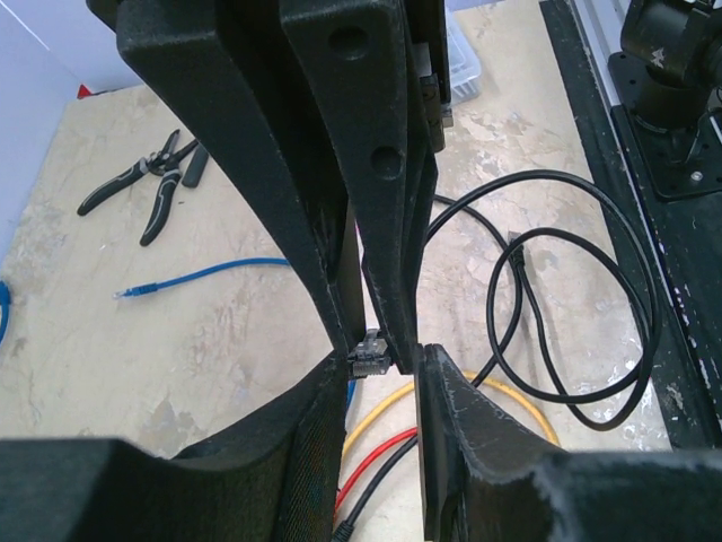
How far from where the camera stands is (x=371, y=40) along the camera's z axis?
3.69 inches

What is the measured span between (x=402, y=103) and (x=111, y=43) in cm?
80.4

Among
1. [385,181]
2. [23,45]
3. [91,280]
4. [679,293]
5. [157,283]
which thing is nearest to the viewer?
[385,181]

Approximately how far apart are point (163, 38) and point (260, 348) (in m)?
0.407

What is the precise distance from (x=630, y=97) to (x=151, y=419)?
57.2cm

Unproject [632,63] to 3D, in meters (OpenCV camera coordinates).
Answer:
(0.290, -0.222, 0.488)

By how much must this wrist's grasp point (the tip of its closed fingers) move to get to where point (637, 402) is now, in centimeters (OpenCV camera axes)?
(20.7, 7.7, 20.5)

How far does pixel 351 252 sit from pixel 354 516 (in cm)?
29.3

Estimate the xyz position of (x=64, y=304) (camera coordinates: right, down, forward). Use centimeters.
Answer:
(-33.2, 3.8, 58.4)

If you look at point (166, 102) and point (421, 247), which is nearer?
point (166, 102)

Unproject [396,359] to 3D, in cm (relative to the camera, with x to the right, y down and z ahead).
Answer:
(1.2, 2.9, 15.9)

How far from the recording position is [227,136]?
11.5 centimetres

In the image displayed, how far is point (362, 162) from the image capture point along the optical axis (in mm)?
119

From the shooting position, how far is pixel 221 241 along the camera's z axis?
560mm

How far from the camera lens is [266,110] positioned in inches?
4.34

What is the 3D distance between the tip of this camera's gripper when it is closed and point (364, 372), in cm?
0.9

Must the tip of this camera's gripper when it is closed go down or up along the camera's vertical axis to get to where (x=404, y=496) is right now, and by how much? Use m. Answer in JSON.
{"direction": "down", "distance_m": 0.151}

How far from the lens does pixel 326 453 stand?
104 mm

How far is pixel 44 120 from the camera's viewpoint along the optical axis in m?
0.748

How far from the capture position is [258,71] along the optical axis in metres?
0.106

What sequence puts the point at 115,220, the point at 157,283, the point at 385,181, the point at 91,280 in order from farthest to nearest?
the point at 115,220
the point at 91,280
the point at 157,283
the point at 385,181

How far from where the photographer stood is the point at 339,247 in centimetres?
14.3

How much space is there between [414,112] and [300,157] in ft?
0.123

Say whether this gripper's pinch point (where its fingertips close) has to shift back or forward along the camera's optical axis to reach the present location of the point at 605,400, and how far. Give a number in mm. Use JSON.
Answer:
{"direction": "forward", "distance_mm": 214}

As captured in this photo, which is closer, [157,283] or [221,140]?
[221,140]

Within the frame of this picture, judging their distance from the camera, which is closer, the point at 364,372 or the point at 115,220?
the point at 364,372
